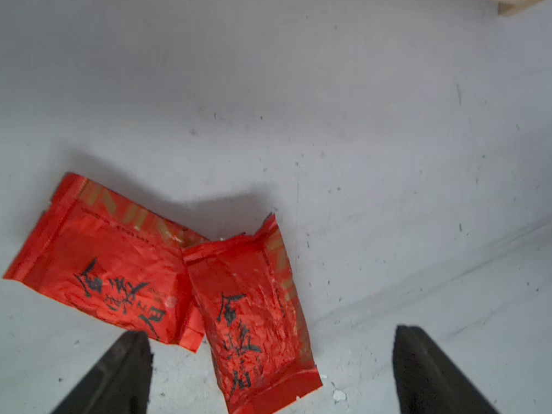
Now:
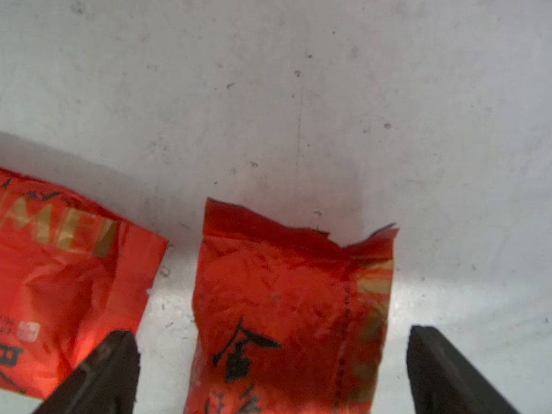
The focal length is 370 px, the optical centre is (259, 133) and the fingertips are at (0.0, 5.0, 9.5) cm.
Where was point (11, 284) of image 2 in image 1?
[169, 274]
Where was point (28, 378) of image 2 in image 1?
[162, 329]
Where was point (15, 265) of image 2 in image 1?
[173, 264]
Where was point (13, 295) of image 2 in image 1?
[169, 281]
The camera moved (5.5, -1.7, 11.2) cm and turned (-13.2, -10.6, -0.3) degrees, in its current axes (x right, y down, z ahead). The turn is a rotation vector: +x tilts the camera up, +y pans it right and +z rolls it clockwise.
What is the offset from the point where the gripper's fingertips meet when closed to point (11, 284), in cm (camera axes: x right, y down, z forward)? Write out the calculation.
In image 1: (169, 274)
Lens distortion: small
Without the rotation = (169, 274) rotated by (13.2, 10.6, 0.3) degrees = (242, 180)
Shift in x = 242 - 11 = 231 px
Pixels from centre = 242 - 259 = -17 px
Depth = (focal length * move right - pixels from centre * move ahead) / shift = (370 * 5.5 - (-17) * 11.2) / 231 = (2035 - (-190.4)) / 231 = 2225.4 / 231 = 9.6 cm
Right of the camera ~ -6.5 cm
Down from the camera ~ 3.7 cm
From the fingertips = (right, down, depth) - fingertips = (-6.5, 3.7, 9.6) - (0.0, 5.0, 9.5) = (-6.5, -1.3, 0.1) cm
Between the fingers? no
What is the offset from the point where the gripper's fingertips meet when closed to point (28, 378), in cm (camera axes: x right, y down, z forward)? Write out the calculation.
In image 1: (162, 329)
Lens distortion: small
Without the rotation = (162, 329) rotated by (13.2, 10.6, 0.3) degrees = (237, 226)
Shift in x = 237 - 28 = 209 px
Pixels from centre = 237 - 259 = -22 px
Depth = (focal length * move right - pixels from centre * move ahead) / shift = (370 * 5.5 - (-22) * 11.2) / 209 = (2035 - (-246.4)) / 209 = 2281.4 / 209 = 10.9 cm
Right of the camera ~ -6.8 cm
Down from the camera ~ 6.7 cm
From the fingertips = (right, down, depth) - fingertips = (-6.8, 6.7, 10.9) - (0.0, 5.0, 9.5) = (-6.8, 1.7, 1.4) cm
Between the fingers? no
